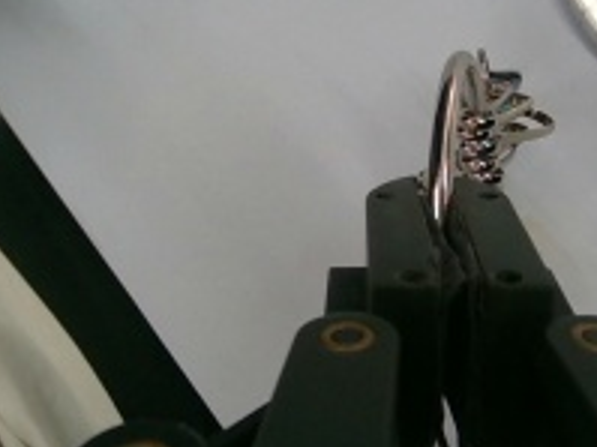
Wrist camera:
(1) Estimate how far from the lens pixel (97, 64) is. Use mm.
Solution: It's 331 mm away.
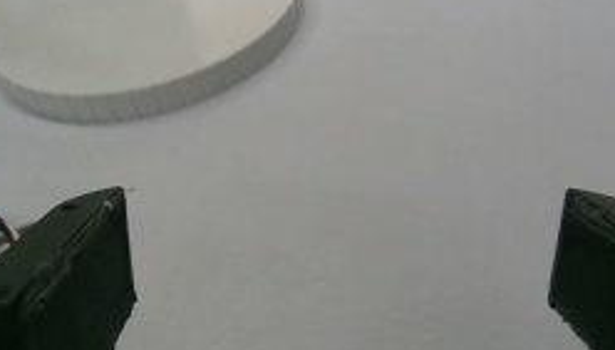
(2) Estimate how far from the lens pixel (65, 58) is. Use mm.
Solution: It's 261 mm away.
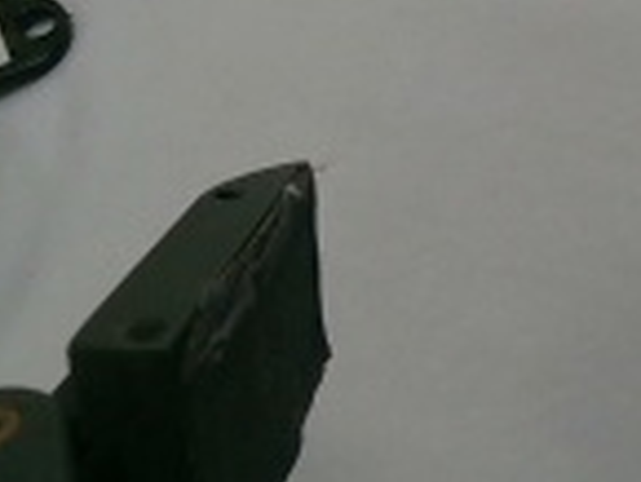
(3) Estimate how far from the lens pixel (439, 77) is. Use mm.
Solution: It's 164 mm away.
